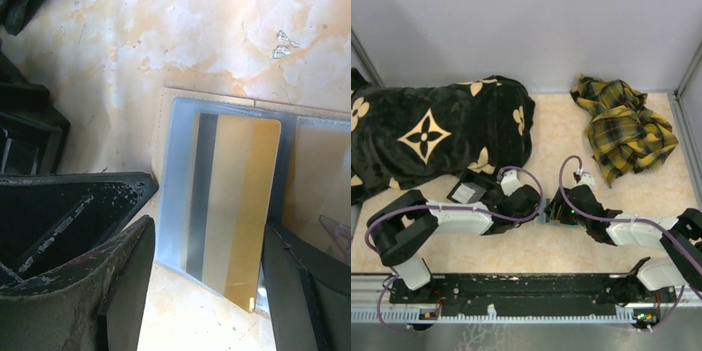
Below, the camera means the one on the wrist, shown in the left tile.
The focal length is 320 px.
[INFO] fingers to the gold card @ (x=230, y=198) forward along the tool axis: 11 mm
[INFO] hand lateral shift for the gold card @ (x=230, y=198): right 10 mm
